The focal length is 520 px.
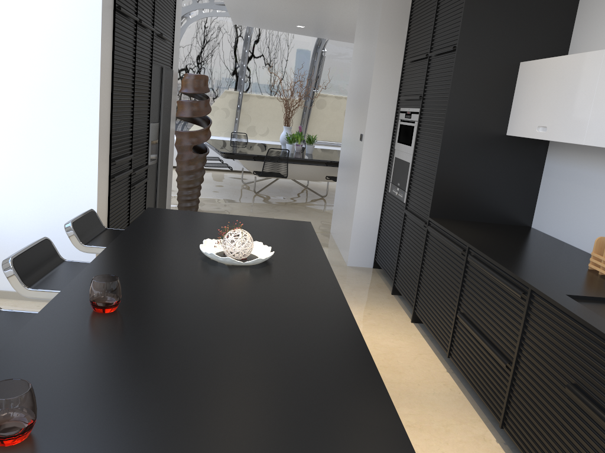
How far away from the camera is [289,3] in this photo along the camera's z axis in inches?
279

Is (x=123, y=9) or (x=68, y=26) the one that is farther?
(x=123, y=9)

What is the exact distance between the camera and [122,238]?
2.48 metres

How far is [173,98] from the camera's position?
20.0 ft

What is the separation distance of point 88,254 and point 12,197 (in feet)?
2.06

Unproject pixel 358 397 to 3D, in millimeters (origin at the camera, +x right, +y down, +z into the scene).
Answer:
(140, 431, 1317)

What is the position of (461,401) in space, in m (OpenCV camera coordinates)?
(0.92, 1.01, 3.03)

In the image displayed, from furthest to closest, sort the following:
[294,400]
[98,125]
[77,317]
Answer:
[98,125] > [77,317] > [294,400]

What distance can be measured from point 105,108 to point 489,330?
2.85 meters

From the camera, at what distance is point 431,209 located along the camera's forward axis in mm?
3925

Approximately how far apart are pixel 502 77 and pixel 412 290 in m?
1.72

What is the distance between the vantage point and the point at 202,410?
3.91 feet

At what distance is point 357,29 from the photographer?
20.5 feet

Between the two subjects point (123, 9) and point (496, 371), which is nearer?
point (496, 371)

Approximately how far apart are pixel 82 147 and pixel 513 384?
9.84 feet

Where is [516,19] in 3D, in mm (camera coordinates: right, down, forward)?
(1494, -1449, 3656)

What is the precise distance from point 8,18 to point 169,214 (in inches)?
66.2

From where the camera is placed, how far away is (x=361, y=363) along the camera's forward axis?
59.1 inches

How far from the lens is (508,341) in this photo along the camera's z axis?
2648 mm

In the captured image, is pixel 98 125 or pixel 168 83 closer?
pixel 98 125

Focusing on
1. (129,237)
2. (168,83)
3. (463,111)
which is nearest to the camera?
(129,237)

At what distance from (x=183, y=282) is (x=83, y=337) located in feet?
1.82

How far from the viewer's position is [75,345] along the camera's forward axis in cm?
142
